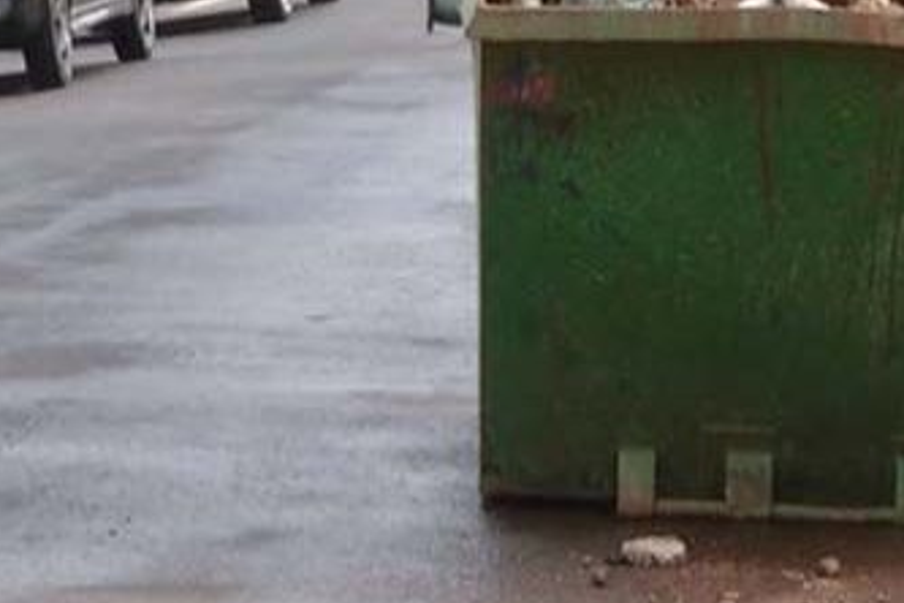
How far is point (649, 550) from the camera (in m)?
7.891
